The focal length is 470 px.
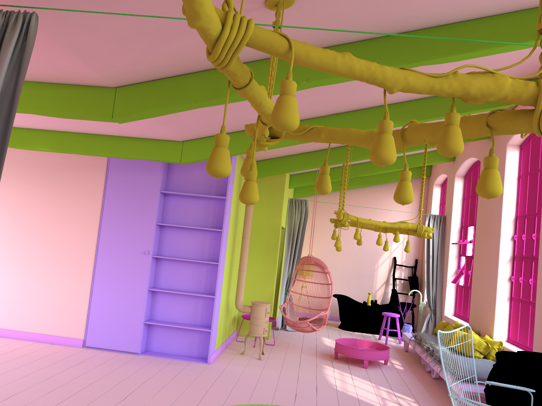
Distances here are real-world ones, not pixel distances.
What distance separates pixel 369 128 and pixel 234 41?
174 inches

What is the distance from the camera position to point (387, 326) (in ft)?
30.9

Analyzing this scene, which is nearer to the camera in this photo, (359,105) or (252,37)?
(252,37)

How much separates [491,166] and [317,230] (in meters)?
10.1

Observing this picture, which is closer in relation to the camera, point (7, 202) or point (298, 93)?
point (298, 93)

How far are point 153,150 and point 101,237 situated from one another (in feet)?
5.53

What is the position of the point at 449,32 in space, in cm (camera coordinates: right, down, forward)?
(143, -141, 375)

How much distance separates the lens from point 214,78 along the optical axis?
154 inches

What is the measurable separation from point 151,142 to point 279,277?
4.95m

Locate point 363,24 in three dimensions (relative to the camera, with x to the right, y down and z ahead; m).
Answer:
(0.70, -1.39, 3.54)

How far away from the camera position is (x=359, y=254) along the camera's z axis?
1180 cm

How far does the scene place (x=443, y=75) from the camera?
175 cm

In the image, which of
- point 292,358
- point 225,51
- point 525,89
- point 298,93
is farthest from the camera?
point 292,358

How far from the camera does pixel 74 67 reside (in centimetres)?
357

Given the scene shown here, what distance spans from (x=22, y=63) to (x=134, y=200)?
4.64m

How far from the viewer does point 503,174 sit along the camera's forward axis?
6.99 m

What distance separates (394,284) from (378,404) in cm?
618

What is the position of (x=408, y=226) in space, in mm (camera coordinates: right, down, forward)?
(2107, 277, 7172)

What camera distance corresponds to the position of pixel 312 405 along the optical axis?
207 inches

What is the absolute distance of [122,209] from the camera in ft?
22.3

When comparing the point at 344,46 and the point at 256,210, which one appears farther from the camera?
the point at 256,210

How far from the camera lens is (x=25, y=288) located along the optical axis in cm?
686

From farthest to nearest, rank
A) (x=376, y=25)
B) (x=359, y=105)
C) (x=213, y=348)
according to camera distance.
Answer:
(x=213, y=348)
(x=359, y=105)
(x=376, y=25)
